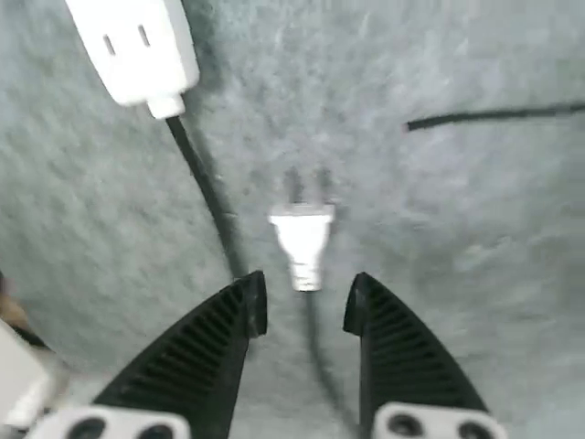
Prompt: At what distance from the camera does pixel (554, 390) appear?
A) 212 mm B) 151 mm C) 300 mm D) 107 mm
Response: A) 212 mm

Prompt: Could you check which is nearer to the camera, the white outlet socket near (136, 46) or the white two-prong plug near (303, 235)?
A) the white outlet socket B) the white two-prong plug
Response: A) the white outlet socket

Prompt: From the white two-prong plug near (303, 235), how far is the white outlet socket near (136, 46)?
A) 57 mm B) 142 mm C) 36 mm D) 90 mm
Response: D) 90 mm

